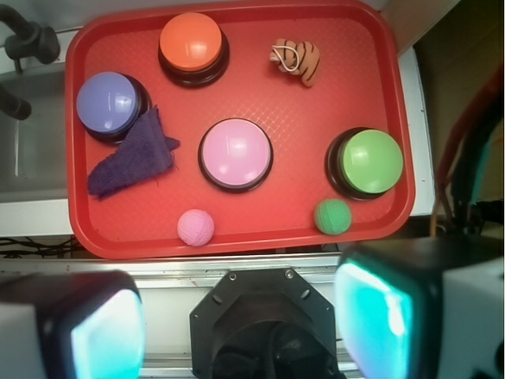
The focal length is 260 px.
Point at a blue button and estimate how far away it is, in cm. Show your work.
Pixel: (111, 105)
Endpoints: (76, 99), (139, 109)
Size in pixels = √((139 - 76)² + (109 - 99)²) = 64 px
Actual size ≈ 7.5 cm
Distance from the camera = focal length · actual size / size in pixels = 260 · 7.5 / 64 = 30.5 cm
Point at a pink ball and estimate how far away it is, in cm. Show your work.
Pixel: (196, 228)
Endpoints: (177, 228), (214, 228)
Size in pixels = 214 - 177 = 37 px
Actual size ≈ 4.1 cm
Distance from the camera = focal length · actual size / size in pixels = 260 · 4.1 / 37 = 28.8 cm
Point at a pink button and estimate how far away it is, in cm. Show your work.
Pixel: (234, 152)
Endpoints: (235, 118), (235, 191)
Size in pixels = 191 - 118 = 73 px
Actual size ≈ 8.0 cm
Distance from the camera = focal length · actual size / size in pixels = 260 · 8.0 / 73 = 28.5 cm
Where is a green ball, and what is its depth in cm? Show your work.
Pixel: (332, 216)
Endpoints: (314, 217), (351, 217)
Size in pixels = 351 - 314 = 37 px
Actual size ≈ 4.0 cm
Distance from the camera = focal length · actual size / size in pixels = 260 · 4.0 / 37 = 28.1 cm
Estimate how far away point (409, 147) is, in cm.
31.1
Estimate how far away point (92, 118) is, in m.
0.287
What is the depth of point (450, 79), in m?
0.292
